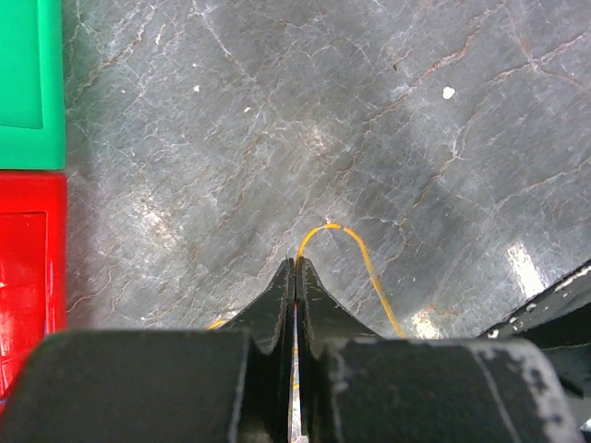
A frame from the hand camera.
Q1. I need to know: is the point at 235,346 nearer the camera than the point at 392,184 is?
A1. Yes.

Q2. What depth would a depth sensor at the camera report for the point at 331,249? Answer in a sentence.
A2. The estimated depth of the point at 331,249 from the camera is 20.6cm.

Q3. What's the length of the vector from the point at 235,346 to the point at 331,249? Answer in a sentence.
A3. The straight-line distance between the point at 235,346 and the point at 331,249 is 17.4cm.

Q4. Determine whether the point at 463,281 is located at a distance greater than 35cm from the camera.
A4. No.

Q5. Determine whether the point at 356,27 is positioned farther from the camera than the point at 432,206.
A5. No.

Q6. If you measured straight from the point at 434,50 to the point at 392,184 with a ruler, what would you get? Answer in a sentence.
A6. In the real scene, the point at 434,50 and the point at 392,184 are separated by 7.5cm, point to point.

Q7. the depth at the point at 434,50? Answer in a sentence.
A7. Along the camera's viewing axis, the point at 434,50 is 19.5cm out.

